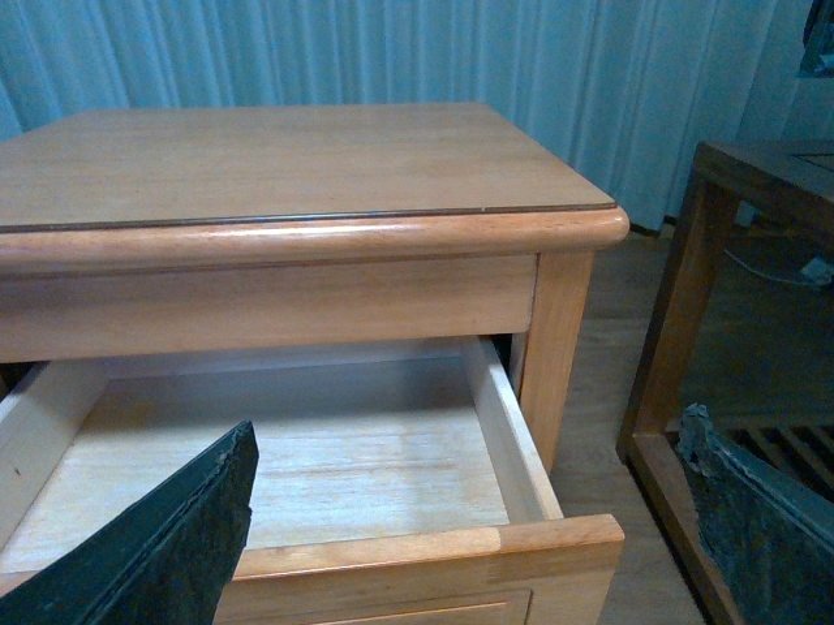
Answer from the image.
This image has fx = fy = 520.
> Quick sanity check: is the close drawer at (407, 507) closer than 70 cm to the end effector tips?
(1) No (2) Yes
(2) Yes
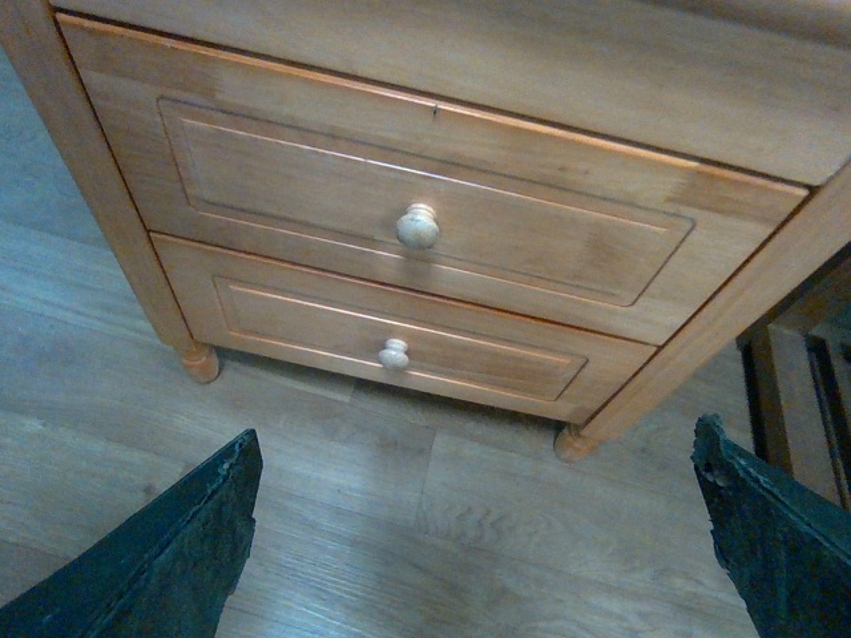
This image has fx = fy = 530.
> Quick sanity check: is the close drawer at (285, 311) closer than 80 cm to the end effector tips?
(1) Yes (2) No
(1) Yes
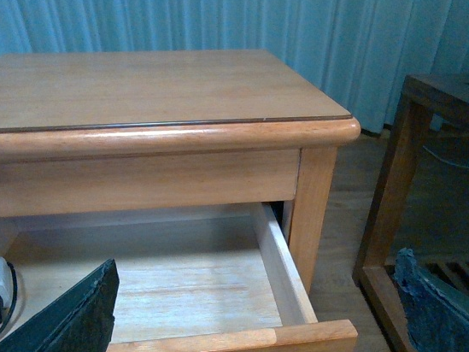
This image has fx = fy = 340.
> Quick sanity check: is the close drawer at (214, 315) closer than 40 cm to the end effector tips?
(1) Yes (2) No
(1) Yes
